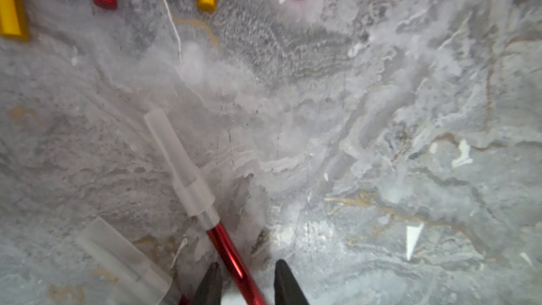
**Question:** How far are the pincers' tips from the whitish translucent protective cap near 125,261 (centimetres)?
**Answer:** 5.2 cm

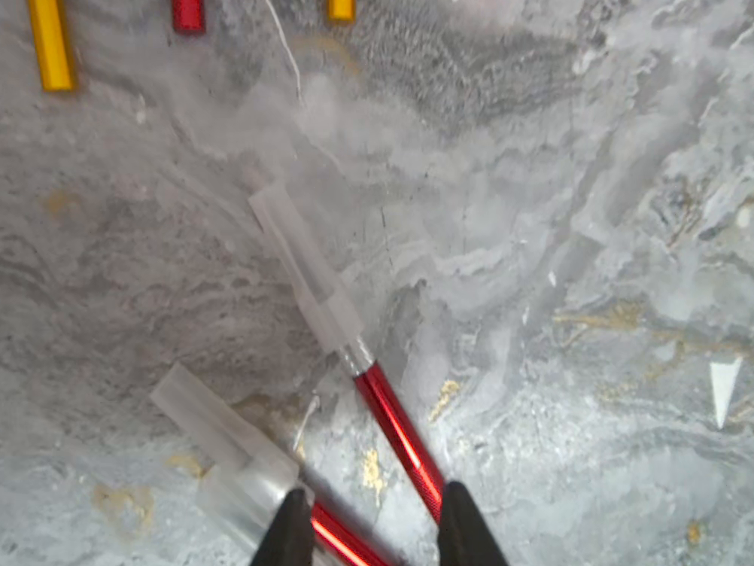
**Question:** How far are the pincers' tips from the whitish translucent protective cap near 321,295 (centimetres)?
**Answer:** 5.0 cm

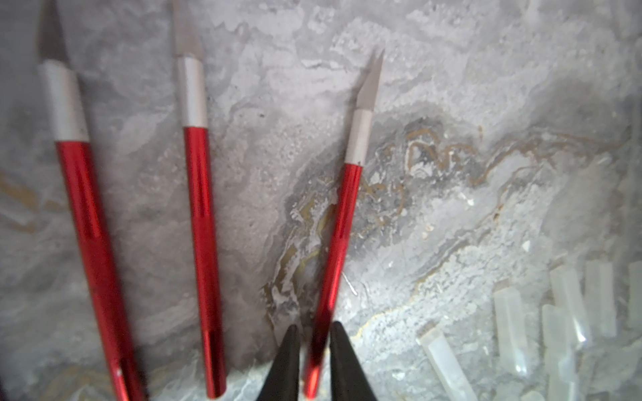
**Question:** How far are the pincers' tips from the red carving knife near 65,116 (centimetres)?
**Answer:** 10.9 cm

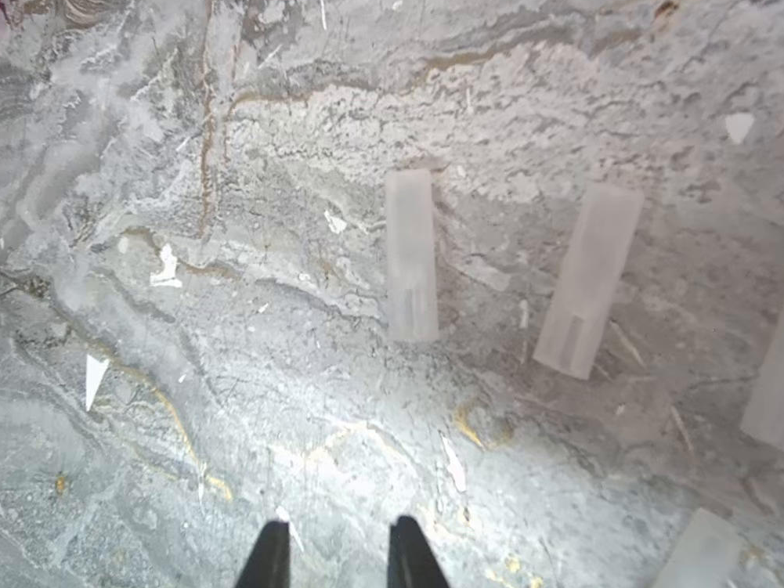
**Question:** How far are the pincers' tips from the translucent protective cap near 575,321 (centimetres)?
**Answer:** 6.9 cm

